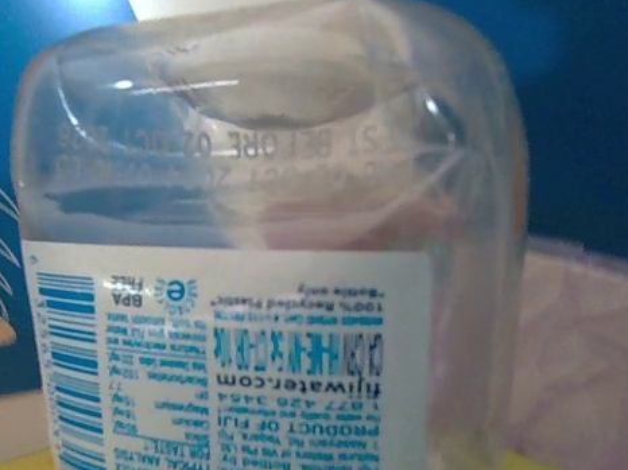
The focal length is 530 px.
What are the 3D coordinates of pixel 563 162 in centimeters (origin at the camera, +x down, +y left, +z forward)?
(-4.2, -14.4, 32.2)

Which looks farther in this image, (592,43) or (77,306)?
(592,43)

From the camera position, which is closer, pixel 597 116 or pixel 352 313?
pixel 352 313

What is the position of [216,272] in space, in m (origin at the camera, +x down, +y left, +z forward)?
(0.004, 0.009, 0.049)

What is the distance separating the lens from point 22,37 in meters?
0.262

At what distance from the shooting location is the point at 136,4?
10.07 inches

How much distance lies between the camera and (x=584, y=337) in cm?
22.7

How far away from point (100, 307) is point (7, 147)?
304 mm

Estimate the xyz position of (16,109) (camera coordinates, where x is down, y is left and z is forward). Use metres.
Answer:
(-0.068, 0.159, 0.274)

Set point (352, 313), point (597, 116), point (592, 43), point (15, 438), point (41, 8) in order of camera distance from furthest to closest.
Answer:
point (15, 438) → point (597, 116) → point (592, 43) → point (41, 8) → point (352, 313)

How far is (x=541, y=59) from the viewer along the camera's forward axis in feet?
0.927

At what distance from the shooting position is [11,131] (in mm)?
294

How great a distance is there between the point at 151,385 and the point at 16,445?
1.955 ft

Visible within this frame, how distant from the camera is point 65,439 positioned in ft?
0.176

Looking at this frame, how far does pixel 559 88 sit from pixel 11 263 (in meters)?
0.364

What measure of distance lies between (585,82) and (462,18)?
78mm

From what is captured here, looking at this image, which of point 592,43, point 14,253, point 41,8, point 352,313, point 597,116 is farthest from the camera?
point 14,253

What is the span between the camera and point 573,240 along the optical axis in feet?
1.185

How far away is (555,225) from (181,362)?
1.136 feet

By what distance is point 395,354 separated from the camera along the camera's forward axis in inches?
1.90

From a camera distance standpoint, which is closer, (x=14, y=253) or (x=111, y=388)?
(x=111, y=388)

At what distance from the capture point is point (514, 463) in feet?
0.269

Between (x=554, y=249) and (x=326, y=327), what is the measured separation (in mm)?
198
